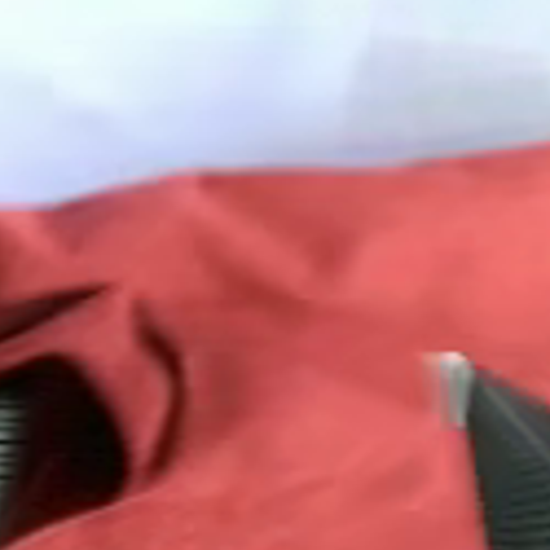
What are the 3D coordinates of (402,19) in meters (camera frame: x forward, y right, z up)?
(0.244, 0.029, 0.059)

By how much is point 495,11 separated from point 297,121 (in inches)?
2.22

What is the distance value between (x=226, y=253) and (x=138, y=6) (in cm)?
5.4

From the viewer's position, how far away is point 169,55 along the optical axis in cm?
22.3

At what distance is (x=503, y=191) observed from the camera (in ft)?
0.79

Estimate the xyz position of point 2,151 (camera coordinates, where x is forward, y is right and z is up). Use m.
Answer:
(0.215, -0.056, 0.025)

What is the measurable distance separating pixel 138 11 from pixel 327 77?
4.8 cm

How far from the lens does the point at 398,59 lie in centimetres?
24.8

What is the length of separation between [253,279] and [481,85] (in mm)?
86

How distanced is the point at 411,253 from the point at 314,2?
59mm

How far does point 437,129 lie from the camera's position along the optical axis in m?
0.26

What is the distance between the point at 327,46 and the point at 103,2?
2.11 inches

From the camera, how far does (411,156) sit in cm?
26.1

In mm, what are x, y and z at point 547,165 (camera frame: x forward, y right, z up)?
(246, 63, 25)

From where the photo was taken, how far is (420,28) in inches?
9.72

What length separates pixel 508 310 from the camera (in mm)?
250

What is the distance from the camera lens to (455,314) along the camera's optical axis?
243 mm

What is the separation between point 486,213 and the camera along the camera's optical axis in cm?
23.8
